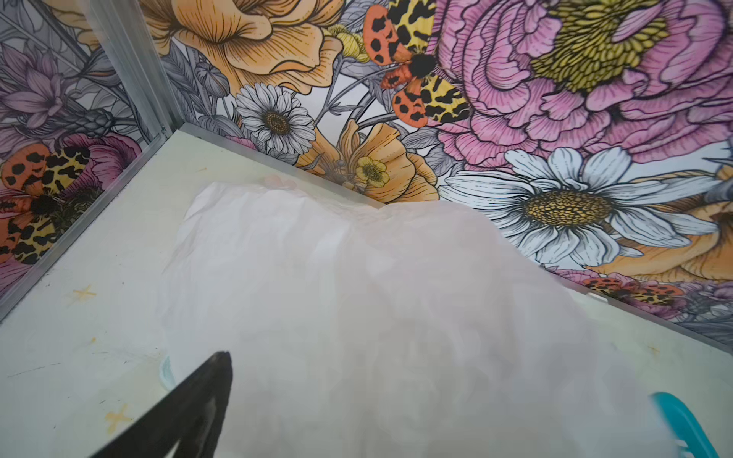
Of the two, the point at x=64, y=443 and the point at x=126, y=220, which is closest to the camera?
point at x=64, y=443
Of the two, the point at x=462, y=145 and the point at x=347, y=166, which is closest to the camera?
point at x=462, y=145
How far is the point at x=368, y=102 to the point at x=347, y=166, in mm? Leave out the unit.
120
